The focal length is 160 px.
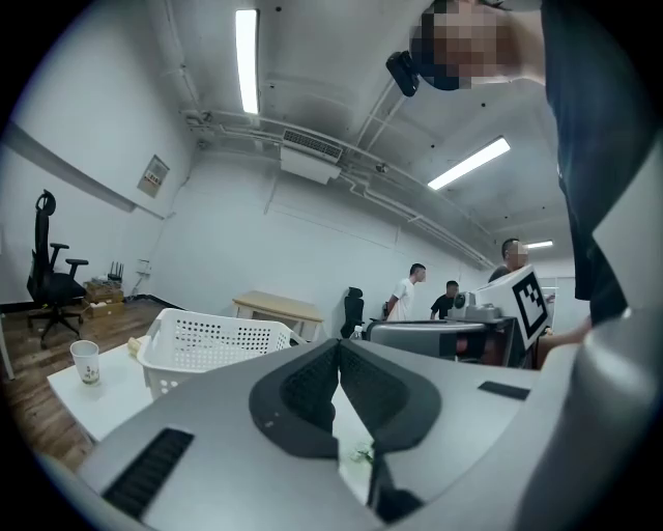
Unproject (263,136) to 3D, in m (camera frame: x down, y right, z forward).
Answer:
(-2.157, -1.182, 2.065)

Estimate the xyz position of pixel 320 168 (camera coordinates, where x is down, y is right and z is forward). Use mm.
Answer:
(-1539, -213, 2274)

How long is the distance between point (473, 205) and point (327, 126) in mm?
3670

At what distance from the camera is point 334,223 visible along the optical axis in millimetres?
2837

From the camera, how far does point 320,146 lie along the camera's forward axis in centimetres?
193.4

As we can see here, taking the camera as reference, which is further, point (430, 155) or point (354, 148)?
point (430, 155)

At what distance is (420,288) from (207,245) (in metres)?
4.320

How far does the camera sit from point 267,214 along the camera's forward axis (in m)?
2.527

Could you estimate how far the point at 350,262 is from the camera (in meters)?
2.876

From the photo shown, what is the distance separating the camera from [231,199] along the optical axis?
235.7 centimetres

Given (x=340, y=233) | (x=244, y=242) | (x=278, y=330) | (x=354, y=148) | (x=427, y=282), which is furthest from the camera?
(x=427, y=282)

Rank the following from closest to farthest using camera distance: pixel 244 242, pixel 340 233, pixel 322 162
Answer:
pixel 322 162, pixel 244 242, pixel 340 233

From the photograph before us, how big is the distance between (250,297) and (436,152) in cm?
369.0

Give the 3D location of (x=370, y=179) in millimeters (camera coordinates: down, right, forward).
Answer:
(-1482, 638, 2511)

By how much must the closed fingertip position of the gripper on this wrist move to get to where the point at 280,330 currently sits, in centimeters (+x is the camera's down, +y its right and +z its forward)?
(16.5, -18.6, 37.0)

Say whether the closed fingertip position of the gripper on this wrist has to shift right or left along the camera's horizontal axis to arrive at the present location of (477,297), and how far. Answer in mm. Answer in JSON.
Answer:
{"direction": "right", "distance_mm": 163}

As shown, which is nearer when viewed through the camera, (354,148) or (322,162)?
(354,148)

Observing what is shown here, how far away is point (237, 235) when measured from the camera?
7.770 ft

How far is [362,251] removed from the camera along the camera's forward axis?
116.15 inches

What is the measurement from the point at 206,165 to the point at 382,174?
133.89 inches

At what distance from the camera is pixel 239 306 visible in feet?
4.809

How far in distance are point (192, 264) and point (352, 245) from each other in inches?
113.62

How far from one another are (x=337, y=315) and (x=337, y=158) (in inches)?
102.44

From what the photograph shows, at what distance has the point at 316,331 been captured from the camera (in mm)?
1713

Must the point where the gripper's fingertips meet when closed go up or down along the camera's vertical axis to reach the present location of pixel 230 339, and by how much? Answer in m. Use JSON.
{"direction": "down", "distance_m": 0.169}

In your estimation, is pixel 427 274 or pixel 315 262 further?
pixel 427 274

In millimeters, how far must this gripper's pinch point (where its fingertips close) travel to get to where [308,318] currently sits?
1690
